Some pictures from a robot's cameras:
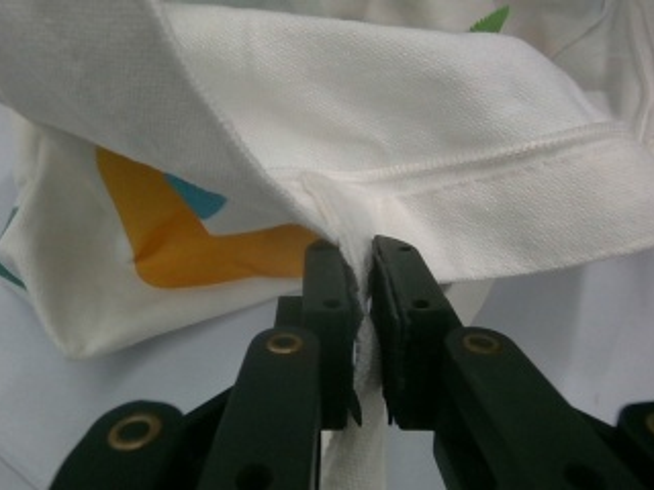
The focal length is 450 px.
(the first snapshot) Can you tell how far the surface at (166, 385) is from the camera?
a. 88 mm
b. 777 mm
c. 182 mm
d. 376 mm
c.
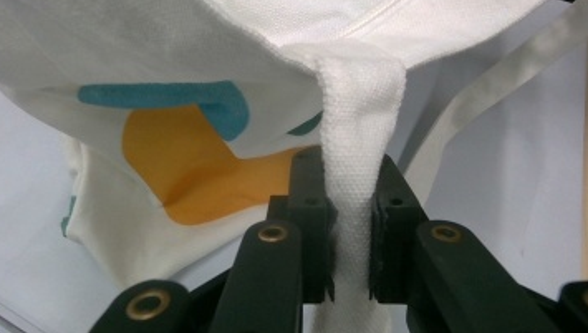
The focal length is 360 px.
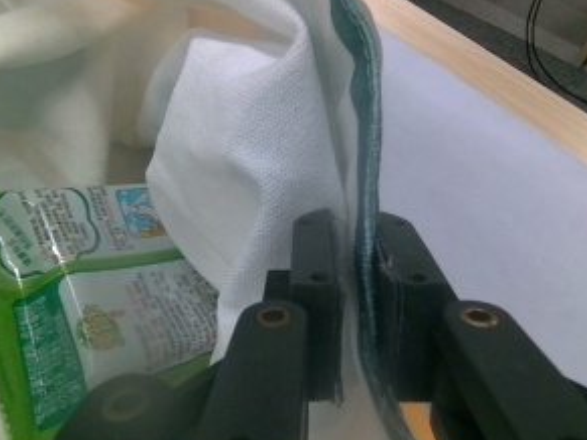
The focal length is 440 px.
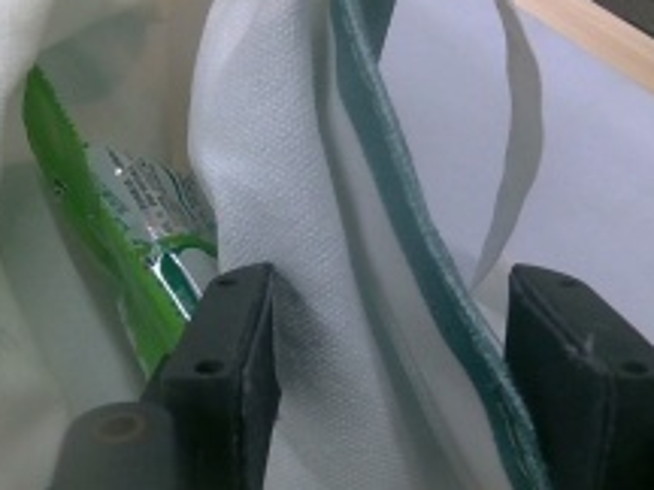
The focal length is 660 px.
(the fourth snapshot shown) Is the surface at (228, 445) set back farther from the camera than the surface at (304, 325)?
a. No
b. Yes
a.
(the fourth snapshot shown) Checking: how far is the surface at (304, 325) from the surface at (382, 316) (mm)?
14 mm
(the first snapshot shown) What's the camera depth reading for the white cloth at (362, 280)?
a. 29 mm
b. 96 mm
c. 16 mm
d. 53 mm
b.
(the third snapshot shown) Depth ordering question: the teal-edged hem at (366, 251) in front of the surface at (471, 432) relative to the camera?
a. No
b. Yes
a.
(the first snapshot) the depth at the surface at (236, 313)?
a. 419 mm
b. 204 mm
b.
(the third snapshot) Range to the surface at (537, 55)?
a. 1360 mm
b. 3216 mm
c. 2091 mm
a.
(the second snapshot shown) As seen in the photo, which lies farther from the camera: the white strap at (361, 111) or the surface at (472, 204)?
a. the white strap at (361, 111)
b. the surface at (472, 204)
b.
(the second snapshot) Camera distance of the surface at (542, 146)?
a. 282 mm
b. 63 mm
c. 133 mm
a.
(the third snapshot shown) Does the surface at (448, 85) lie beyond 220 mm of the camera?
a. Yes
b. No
a.
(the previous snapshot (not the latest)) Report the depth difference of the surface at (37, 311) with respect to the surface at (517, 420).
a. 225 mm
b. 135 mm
b.
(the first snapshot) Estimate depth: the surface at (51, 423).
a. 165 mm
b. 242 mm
a.
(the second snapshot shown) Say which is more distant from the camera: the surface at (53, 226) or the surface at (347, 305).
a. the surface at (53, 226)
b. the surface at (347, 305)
a.
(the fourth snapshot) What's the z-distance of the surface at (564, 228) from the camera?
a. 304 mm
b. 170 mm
a.
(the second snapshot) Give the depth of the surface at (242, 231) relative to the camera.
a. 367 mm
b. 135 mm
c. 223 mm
c.
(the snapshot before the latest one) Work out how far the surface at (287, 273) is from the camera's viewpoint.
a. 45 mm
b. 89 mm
b.
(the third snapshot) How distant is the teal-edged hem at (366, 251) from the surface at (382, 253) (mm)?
5 mm
